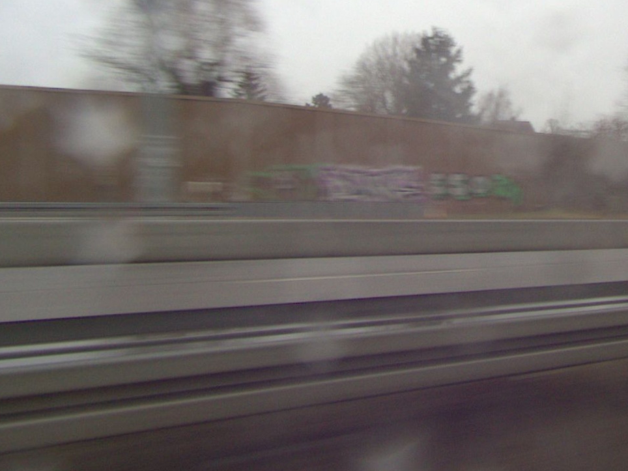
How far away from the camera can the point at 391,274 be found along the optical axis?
3494 mm

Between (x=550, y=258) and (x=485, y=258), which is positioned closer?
(x=485, y=258)

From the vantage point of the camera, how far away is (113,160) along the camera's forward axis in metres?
28.1

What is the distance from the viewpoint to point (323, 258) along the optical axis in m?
3.18

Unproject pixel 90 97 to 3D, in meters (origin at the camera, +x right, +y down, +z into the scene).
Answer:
(-8.99, -5.49, 27.75)

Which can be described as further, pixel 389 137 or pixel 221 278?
pixel 389 137

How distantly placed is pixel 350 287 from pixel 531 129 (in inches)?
1412

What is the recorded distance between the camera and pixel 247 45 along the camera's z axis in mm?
33456

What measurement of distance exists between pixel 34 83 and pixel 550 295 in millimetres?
27327

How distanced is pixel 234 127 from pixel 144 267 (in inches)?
1028

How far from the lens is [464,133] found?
34.5 meters

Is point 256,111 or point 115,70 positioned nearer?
point 256,111

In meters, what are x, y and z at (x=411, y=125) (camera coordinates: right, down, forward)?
(5.04, -5.47, 32.64)

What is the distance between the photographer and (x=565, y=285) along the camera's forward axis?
460cm

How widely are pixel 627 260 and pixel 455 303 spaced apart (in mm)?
1406

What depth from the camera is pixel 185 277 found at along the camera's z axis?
3.06 m

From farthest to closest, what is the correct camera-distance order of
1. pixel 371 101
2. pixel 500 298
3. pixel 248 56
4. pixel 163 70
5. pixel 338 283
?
pixel 248 56, pixel 371 101, pixel 163 70, pixel 500 298, pixel 338 283

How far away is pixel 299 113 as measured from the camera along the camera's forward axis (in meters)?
29.7

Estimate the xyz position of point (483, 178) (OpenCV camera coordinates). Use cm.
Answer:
(956, -308, 3517)

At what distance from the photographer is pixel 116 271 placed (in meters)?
2.87

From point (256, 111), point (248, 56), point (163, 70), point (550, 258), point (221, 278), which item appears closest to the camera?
point (221, 278)

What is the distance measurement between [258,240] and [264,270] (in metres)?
0.15

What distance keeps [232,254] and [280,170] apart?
26701 millimetres
